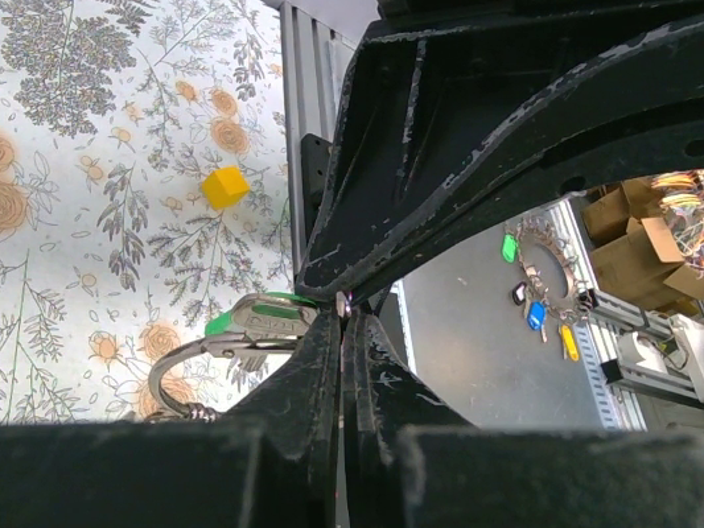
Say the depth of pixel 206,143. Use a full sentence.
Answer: From the lens, pixel 206,143 is about 50.9 cm away.
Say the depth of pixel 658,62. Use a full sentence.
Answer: From the lens, pixel 658,62 is about 12.5 cm away.
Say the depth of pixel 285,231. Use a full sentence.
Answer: From the lens, pixel 285,231 is about 52.2 cm away.
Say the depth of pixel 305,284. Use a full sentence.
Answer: From the lens, pixel 305,284 is about 15.7 cm away.
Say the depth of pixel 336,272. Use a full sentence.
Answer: From the lens, pixel 336,272 is about 15.4 cm away.
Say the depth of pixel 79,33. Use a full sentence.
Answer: From the lens, pixel 79,33 is about 47.1 cm away.
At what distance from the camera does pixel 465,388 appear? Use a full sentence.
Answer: The camera is separated from pixel 465,388 by 58.3 cm.
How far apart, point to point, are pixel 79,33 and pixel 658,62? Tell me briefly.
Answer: Straight-line distance, pixel 79,33 to pixel 658,62: 47.9 cm.
